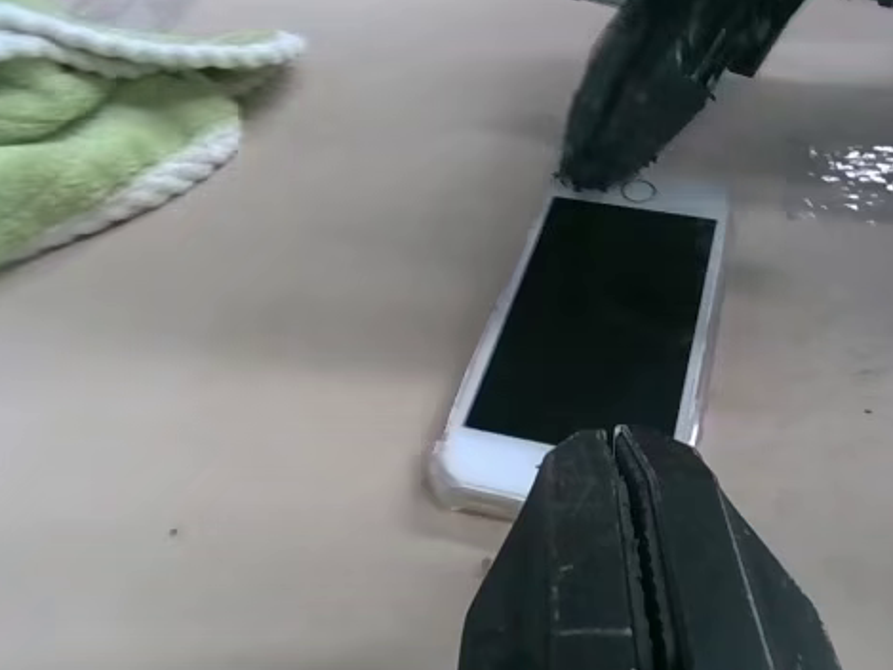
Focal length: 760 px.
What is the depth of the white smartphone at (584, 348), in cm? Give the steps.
Physical size ≈ 6.2 cm
Edges: (483, 331), (709, 369)
Apparent size = sqrt((709 - 483)^2 + (369 - 331)^2) = 229 px
Depth = focal length * physical size / apparent size = 760 * 6.2 / 229 = 20.6 cm
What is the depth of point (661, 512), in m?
0.072
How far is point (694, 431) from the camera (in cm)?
18.7
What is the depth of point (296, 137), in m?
0.280
